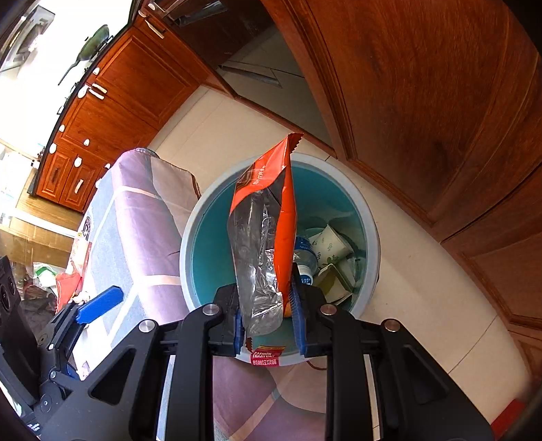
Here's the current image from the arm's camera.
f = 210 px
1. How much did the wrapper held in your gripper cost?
Can't tell from the photo
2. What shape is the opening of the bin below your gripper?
The bin's opening is round.
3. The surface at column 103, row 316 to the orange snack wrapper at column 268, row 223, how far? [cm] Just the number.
36
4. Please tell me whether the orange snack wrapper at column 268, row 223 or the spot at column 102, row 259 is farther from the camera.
spot at column 102, row 259
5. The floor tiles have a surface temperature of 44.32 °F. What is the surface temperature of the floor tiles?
44.32 °F
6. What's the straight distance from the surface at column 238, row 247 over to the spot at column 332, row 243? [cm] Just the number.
31
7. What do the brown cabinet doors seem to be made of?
Wood, by the look of it
